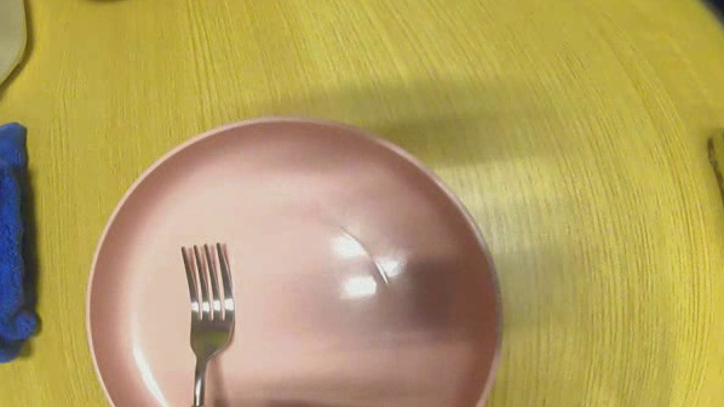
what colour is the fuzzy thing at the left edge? blue
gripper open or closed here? can't tell, gripper isn't clearly visible
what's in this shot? A metal fork rests on a round pink plate on a yellowish wood-grain table, with a blue cloth-like item at the left edge.
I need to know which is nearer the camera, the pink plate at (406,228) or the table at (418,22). The pink plate.
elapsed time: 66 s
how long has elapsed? 66 s
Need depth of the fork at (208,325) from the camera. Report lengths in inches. 7.0 in.
